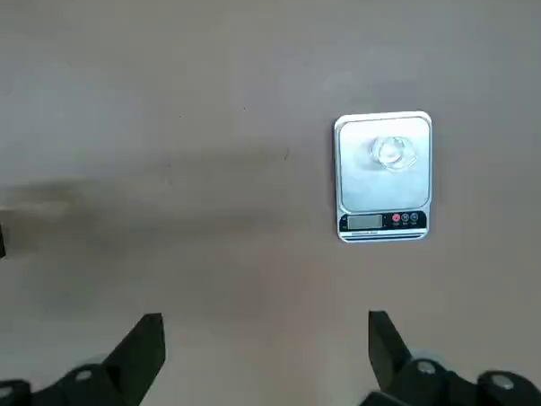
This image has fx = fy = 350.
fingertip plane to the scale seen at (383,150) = 37.2 cm
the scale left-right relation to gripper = right
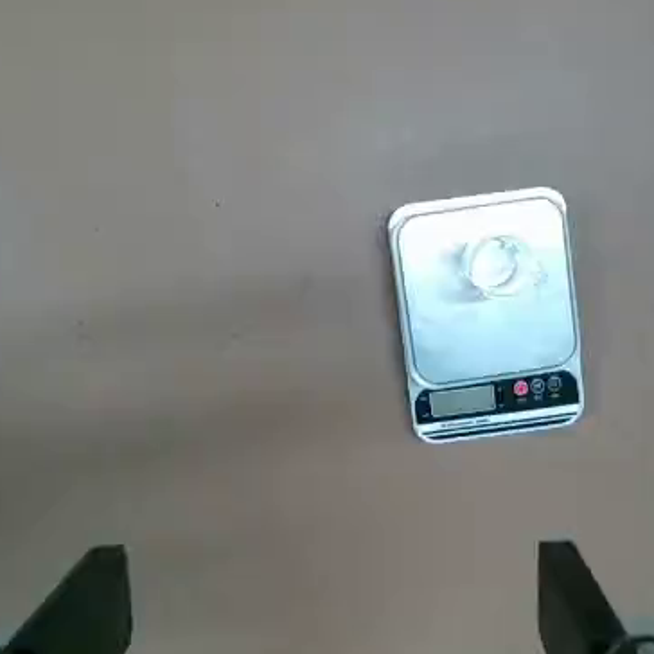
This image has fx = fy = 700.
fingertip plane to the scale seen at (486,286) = 41.0 cm
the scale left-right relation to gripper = right
